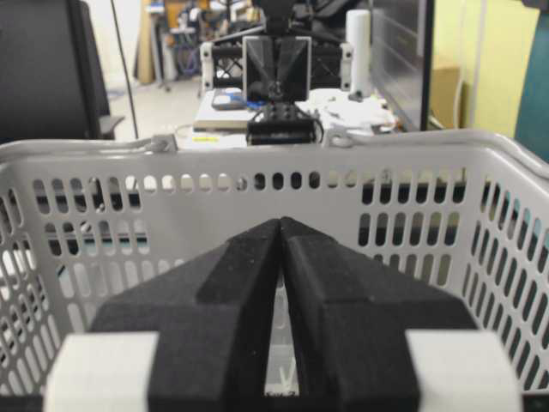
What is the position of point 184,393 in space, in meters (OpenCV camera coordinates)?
(-0.012, 0.025, 0.078)

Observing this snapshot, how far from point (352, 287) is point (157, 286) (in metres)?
0.033

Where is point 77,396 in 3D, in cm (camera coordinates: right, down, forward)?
(-2.7, 2.6, 7.9)

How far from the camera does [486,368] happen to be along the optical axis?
7.9 centimetres

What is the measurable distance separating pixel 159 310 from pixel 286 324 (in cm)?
44.3

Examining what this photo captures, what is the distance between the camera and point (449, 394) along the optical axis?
7.8 cm

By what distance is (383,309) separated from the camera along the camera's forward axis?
0.277 feet

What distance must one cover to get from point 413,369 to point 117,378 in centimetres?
4.2

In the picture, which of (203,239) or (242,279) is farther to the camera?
(203,239)

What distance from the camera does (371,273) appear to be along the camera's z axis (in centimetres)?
10.2

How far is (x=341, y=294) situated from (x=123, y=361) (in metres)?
0.036

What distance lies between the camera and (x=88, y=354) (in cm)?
8.0

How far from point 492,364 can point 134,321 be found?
2.05 inches

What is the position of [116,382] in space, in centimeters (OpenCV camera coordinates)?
(-2.2, 2.4, 8.0)

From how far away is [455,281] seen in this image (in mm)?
500

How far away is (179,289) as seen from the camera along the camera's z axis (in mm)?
94

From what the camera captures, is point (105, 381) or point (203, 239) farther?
point (203, 239)

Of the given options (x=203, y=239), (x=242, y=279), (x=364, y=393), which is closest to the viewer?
(x=364, y=393)

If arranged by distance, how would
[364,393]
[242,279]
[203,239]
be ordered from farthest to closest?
[203,239]
[242,279]
[364,393]

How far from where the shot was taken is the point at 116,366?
0.080 meters

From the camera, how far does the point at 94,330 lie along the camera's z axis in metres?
0.082

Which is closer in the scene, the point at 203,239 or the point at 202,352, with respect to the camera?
the point at 202,352
